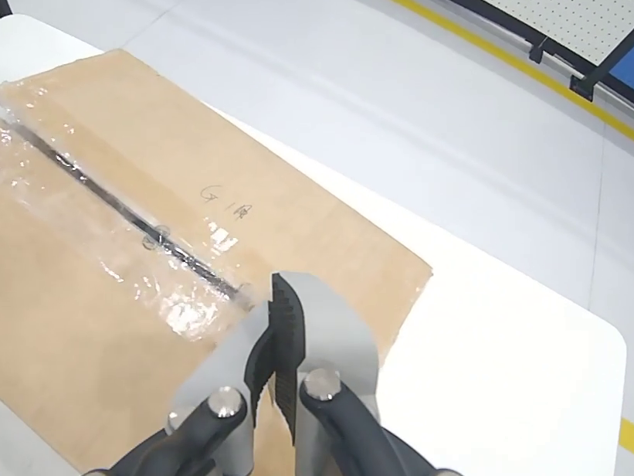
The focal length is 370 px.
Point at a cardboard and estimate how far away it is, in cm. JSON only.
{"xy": [52, 299], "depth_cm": 21.1}
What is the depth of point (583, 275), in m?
1.379
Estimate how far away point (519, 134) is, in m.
1.627
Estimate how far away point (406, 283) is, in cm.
25.9
